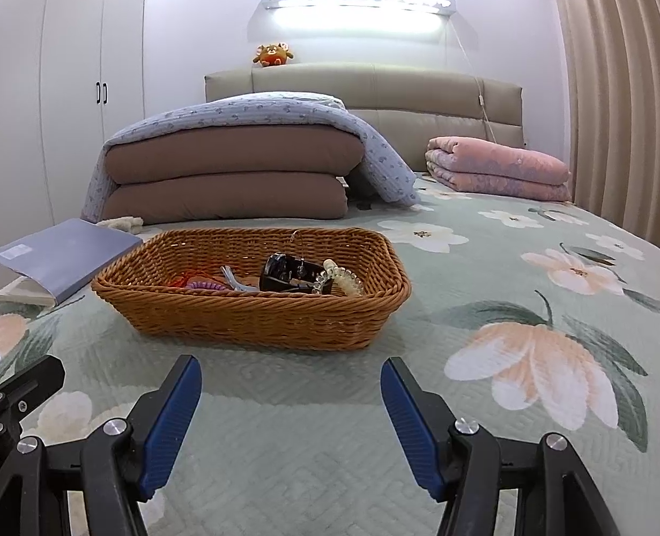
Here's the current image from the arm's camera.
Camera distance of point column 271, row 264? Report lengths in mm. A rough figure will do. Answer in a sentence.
The camera's distance to point column 271, row 264 comes out to 302 mm.
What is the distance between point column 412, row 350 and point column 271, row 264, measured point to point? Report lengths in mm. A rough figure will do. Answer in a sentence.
The distance of point column 412, row 350 from point column 271, row 264 is about 150 mm.
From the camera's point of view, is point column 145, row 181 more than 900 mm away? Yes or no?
No
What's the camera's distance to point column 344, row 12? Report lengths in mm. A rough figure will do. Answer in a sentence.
Point column 344, row 12 sits 1569 mm from the camera.
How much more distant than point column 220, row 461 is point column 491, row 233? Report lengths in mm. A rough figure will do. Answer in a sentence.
The distance from the camera to point column 491, row 233 exceeds that to point column 220, row 461 by 484 mm.
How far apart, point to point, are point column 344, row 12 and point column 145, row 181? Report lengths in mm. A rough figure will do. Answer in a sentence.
The straight-line distance between point column 344, row 12 and point column 145, row 181 is 1712 mm.
